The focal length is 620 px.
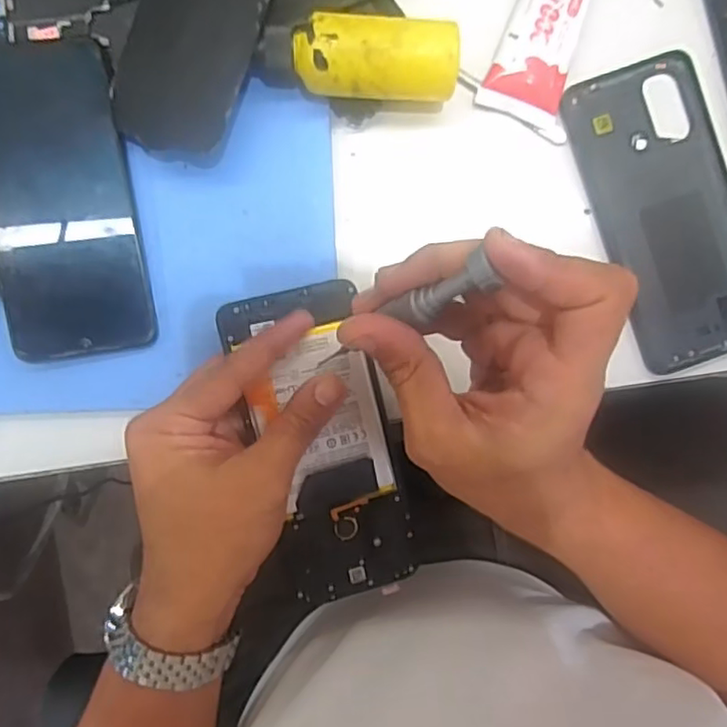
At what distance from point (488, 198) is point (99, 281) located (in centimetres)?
22.0

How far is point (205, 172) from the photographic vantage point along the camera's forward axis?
0.35m

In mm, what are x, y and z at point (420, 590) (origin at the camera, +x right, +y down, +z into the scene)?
(39, 152, 393)

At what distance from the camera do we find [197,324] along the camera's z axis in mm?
346

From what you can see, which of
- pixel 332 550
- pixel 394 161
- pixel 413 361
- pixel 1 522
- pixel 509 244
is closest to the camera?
pixel 509 244

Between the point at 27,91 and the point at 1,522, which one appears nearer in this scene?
the point at 27,91

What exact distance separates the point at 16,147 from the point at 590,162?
0.31 metres

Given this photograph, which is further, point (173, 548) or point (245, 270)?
point (245, 270)

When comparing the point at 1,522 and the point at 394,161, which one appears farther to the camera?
the point at 1,522

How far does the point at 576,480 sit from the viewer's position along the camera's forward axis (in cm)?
27.3

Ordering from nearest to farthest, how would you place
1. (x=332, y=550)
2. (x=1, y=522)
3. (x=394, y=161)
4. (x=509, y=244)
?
(x=509, y=244), (x=332, y=550), (x=394, y=161), (x=1, y=522)

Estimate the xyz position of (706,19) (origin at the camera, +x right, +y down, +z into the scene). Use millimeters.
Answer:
(198, -192, 379)

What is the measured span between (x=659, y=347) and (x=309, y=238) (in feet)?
0.68

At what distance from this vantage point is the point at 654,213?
0.36 m

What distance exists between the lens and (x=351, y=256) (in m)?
0.36

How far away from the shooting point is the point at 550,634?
1.099 feet

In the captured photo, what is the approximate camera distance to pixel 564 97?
368mm

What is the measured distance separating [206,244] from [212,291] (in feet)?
0.08

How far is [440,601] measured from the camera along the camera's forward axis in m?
0.37

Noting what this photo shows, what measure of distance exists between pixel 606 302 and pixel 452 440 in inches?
3.11

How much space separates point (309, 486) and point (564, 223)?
0.686 feet

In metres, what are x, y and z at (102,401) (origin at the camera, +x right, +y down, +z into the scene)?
(-0.140, 0.024, 0.340)

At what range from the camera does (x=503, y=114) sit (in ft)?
1.22
